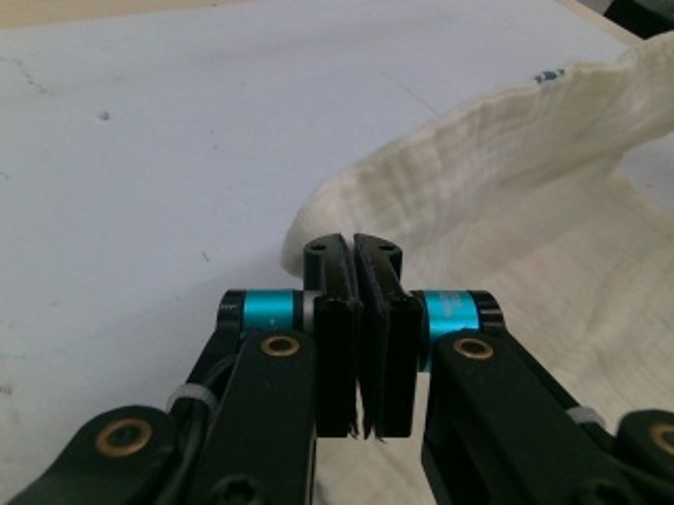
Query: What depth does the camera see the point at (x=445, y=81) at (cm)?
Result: Approximately 34 cm
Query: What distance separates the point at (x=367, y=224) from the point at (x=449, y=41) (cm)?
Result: Approximately 29 cm
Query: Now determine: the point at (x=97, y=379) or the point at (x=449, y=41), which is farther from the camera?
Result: The point at (x=449, y=41)
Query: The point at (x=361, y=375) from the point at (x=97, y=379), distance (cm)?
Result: Approximately 11 cm
